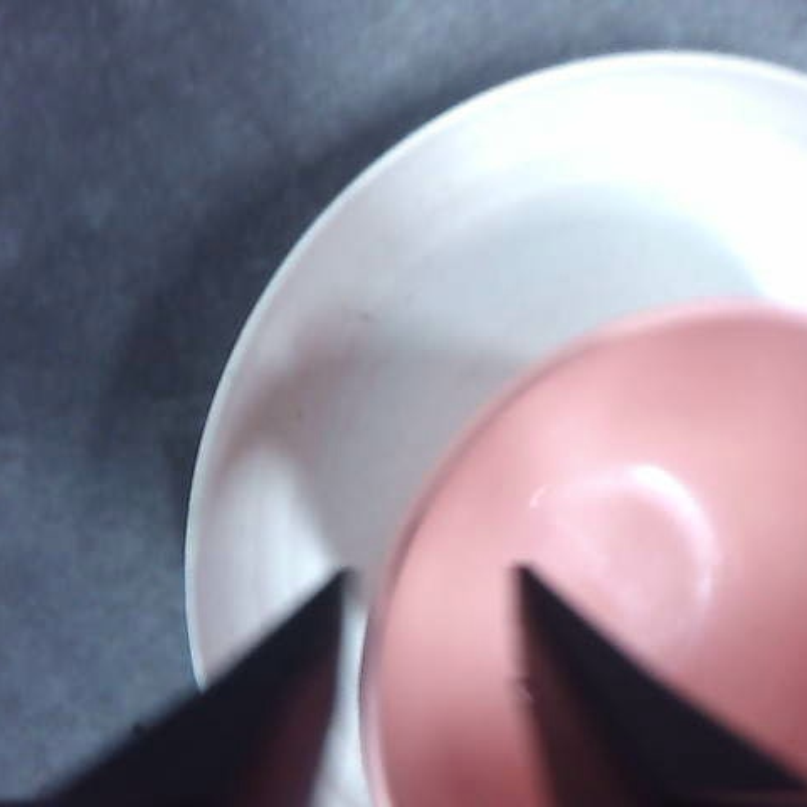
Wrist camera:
Is the bowl located at (727, 474) located left of the jaws in this frame?
Answer: No
Given that the bowl located at (727, 474) won't move, must the white plate located at (602, 189) go left or right to reach it?
Answer: Right
Considering only the image's vertical axis, to reach the bowl located at (727, 474), which way does the white plate located at (602, 189) need to move?
Answer: Down
